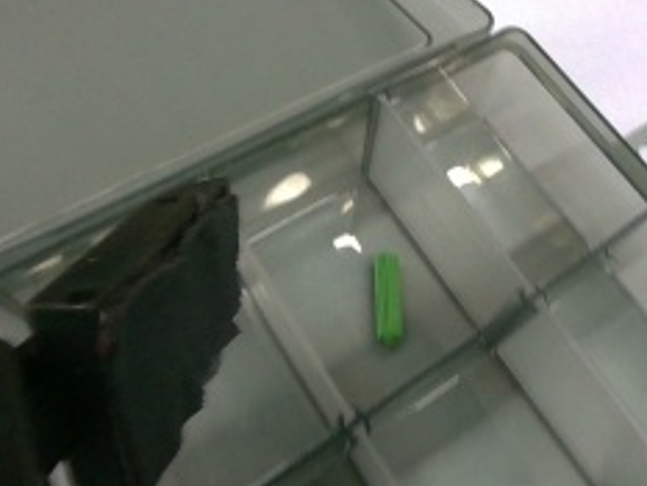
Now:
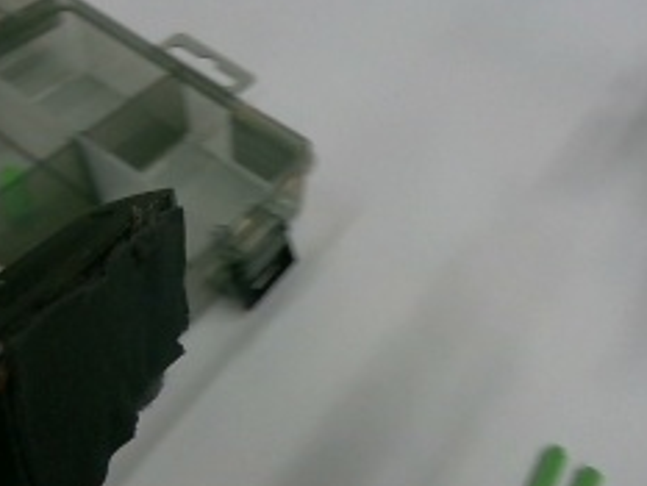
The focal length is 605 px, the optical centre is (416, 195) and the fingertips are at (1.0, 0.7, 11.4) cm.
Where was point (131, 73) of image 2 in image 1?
[585, 175]
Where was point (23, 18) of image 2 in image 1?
[455, 48]
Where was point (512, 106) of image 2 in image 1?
out of view
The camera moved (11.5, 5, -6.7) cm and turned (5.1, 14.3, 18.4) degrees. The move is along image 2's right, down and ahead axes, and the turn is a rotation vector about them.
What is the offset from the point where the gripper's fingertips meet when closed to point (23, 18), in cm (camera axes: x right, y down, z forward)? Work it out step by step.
In image 1: (455, 48)
Lens distortion: small
Corrected for the turn = (455, 48) rotated by (-5.1, -14.3, -18.4) degrees = (265, 120)
Shift in x = 265 − 23 = 242 px
Pixels from centre = 265 − 416 = -151 px
Depth = (focal length × move right − pixels from centre × move ahead) ÷ shift = (605 × 11.5 − (-151) × (-6.7)) ÷ 242 = (6957.5 − 1011.7) ÷ 242 = 5945.8 ÷ 242 = 24.6 cm
Right of the camera ≈ -16.2 cm
Down from the camera ≈ -7.3 cm
Offset = (right, down, depth) − fingertips = (-16.2, -7.3, 24.6) − (1.0, 0.7, 11.4) = (-17.2, -8.0, 13.2) cm
Is that point where the fingertips would close? no
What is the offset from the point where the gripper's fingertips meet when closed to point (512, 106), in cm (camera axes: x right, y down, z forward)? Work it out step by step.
In image 1: out of view, so can't triangulate
Depth ≈ 31.3 cm
Right of the camera = (x − centre x) × depth ÷ focal length = (512 − 416) × 31.3 ÷ 605 = 5.0 cm
Down from the camera = (y − centre y) × depth ÷ focal length = (106 − 195) × 31.3 ÷ 605 = -4.6 cm
Offset = (right, down, depth) − fingertips = (5.0, -4.6, 31.3) − (1.0, 0.7, 11.4) = (4.0, -5.3, 19.9) cm
Is that point where the fingertips would close? no
